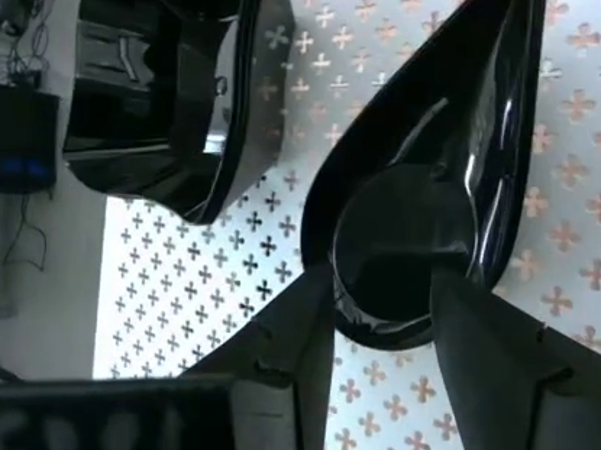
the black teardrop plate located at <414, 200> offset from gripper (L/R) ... Right by 8 millimeters
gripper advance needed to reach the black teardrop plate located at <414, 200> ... 17 millimeters
